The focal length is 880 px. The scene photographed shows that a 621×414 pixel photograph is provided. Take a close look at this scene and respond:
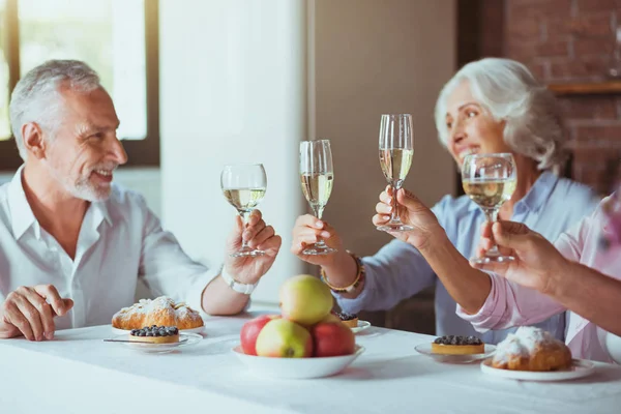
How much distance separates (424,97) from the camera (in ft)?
10.6

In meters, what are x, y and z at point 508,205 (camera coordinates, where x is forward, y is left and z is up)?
(2.44, -0.55, 0.00)

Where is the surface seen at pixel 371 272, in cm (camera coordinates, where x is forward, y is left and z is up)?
(228, -16, -17)

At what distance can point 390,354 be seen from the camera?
153cm

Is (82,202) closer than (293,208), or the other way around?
(82,202)

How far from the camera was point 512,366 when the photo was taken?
131 centimetres

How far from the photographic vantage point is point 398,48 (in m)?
3.12

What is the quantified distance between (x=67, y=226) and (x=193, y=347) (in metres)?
0.81

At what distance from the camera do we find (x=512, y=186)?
1.30m

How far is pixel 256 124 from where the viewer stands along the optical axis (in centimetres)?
291

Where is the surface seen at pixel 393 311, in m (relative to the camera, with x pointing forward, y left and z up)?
(2.78, -0.26, -0.33)

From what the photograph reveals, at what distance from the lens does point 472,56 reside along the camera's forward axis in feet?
13.3

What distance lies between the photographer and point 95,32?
3824 millimetres

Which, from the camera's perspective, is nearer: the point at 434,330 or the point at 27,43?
the point at 434,330

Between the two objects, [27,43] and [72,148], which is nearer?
[72,148]

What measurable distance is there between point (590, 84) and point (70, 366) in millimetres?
2782

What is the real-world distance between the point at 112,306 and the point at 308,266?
0.76 meters

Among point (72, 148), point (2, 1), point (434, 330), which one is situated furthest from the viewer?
point (2, 1)

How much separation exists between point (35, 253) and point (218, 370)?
97 cm

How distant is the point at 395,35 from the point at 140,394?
2.03 meters

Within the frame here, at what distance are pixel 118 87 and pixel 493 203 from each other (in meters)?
2.92

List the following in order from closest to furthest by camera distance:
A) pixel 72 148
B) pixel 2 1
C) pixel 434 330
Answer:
pixel 72 148 → pixel 434 330 → pixel 2 1

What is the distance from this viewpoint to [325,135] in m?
2.87
